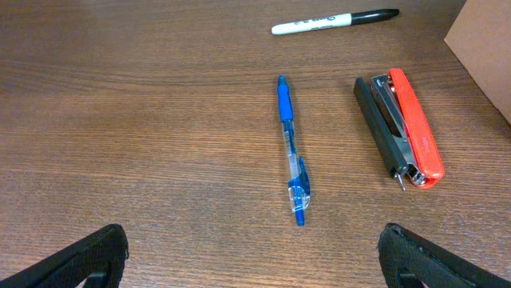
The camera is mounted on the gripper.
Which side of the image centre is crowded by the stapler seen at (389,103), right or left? right
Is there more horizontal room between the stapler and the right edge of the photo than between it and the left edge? no
